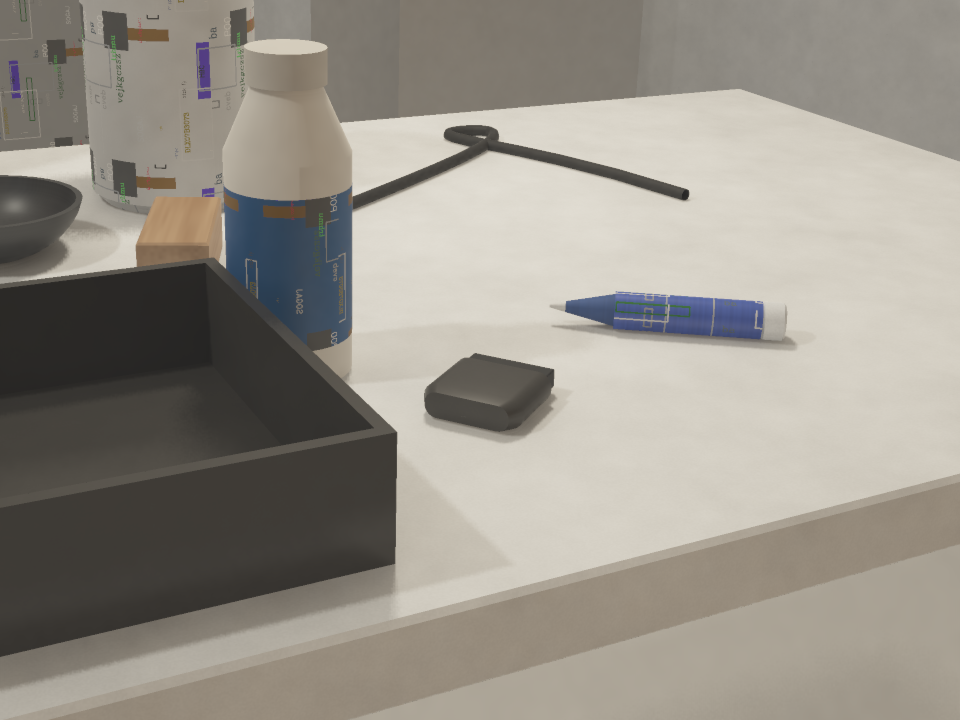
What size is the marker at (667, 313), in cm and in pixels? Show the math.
Real span: about 10.0 cm
Edges: (549, 305), (786, 322)
Span in the image = sqrt((786 - 549)^2 + (322 - 305)^2) = 238 px
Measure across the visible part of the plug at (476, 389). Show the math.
Real span: about 4.1 cm
Edges: (433, 381), (542, 403)
Span in the image = sqrt((542 - 433)^2 + (403 - 381)^2) = 111 px
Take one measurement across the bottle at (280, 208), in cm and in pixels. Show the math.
Real span: about 4.7 cm
Edges: (224, 210), (352, 207)
Span in the image = sqrt((352 - 224)^2 + (210 - 207)^2) = 128 px
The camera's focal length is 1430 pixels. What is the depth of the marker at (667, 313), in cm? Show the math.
Depth = focal length * real span / span in the image = 1430 * 10.0 / 238 = 60.1 cm
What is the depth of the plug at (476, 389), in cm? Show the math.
Depth = focal length * real span / span in the image = 1430 * 4.1 / 111 = 52.8 cm
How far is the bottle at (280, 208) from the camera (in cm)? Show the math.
Depth = focal length * real span / span in the image = 1430 * 4.7 / 128 = 52.5 cm
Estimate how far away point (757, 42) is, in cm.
310.0
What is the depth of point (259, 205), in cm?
51.6
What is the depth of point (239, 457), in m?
0.392
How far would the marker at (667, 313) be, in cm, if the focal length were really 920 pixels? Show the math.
Depth = focal length * real span / span in the image = 920 * 10.0 / 238 = 38.7 cm
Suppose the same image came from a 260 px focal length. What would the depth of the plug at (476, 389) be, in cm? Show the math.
Depth = focal length * real span / span in the image = 260 * 4.1 / 111 = 9.6 cm
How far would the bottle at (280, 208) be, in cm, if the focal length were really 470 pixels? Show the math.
Depth = focal length * real span / span in the image = 470 * 4.7 / 128 = 17.3 cm
